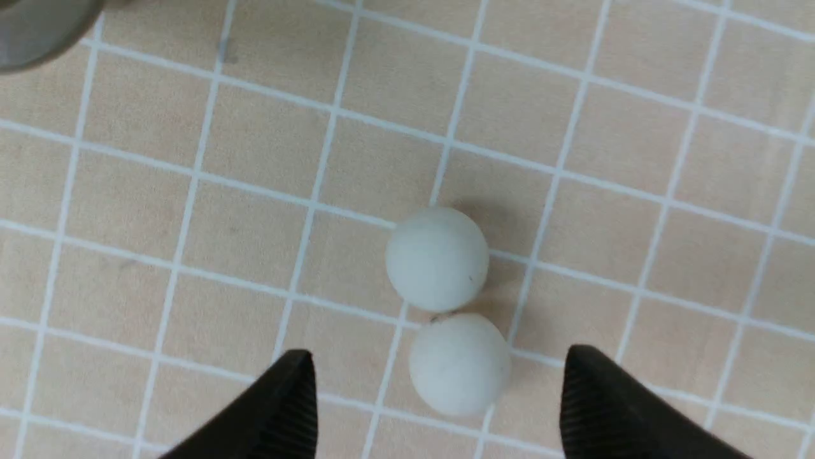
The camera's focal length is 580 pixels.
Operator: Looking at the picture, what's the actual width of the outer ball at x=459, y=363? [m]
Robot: about 0.038 m
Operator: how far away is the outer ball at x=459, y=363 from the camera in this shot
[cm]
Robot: about 20.8 cm
